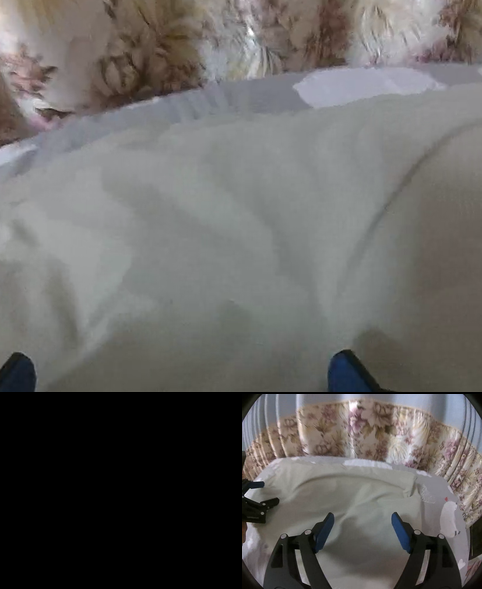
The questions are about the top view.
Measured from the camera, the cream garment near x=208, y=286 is 5 inches away.
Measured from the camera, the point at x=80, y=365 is 5 inches away.
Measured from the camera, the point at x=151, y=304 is 5 inches away.
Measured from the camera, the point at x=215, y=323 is 5 inches away.
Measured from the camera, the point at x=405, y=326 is 5 inches away.
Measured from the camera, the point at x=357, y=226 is 6 inches away.
